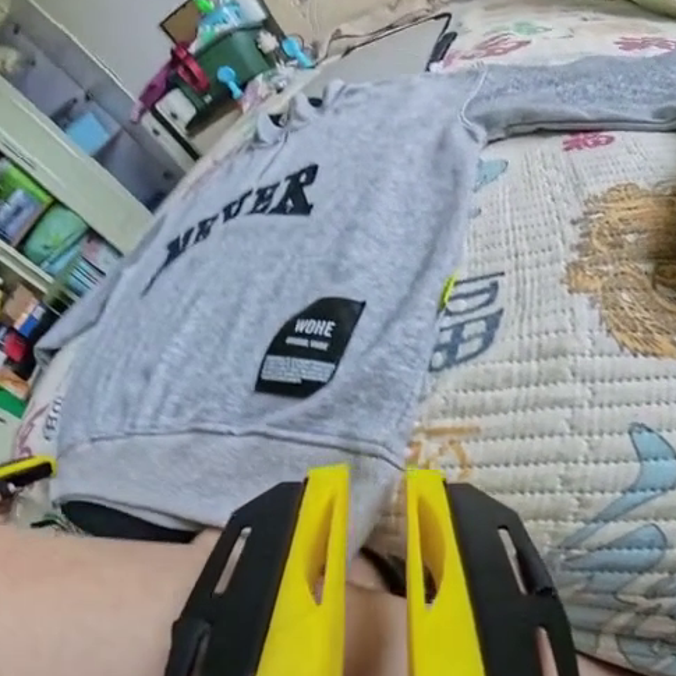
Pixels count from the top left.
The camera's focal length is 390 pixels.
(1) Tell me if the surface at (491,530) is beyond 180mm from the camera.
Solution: no
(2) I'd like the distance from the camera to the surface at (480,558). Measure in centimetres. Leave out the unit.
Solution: 7.3
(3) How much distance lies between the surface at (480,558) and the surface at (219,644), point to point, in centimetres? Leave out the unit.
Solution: 5.8
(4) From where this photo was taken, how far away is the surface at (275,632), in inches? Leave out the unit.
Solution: 2.3
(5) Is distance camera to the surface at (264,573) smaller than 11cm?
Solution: yes
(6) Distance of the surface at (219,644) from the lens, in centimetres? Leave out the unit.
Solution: 5.6
